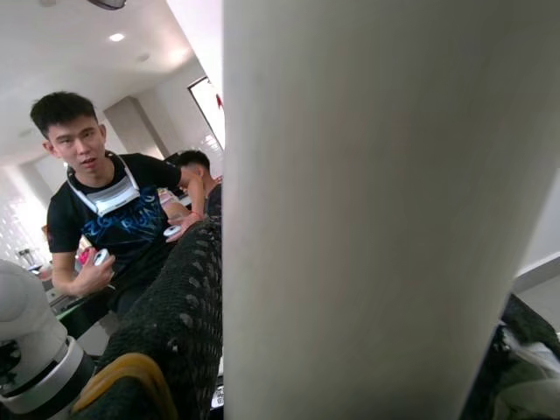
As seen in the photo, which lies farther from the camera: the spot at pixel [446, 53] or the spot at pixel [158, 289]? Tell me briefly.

The spot at pixel [158, 289], I'd say.

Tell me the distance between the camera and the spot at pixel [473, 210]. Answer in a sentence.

I'd estimate 0.048m.

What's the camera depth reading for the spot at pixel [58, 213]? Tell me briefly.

About 1.163m from the camera.

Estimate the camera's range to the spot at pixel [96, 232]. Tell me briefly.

Maybe 1.225m.

